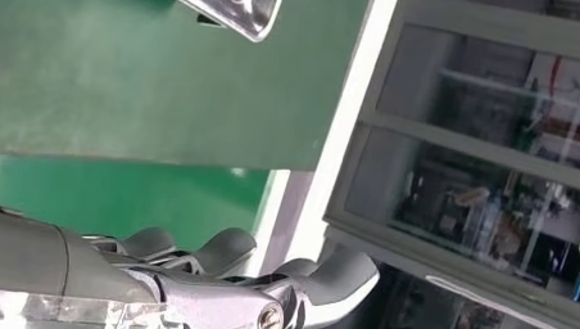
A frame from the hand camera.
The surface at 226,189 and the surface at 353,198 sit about 2.23 meters from each other.
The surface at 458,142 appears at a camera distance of 2.64 meters.
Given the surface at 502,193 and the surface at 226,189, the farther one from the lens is the surface at 502,193.
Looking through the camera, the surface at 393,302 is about 2.74 meters away.
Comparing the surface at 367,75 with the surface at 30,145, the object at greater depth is the surface at 367,75.
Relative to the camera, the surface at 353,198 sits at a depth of 2.85 meters.
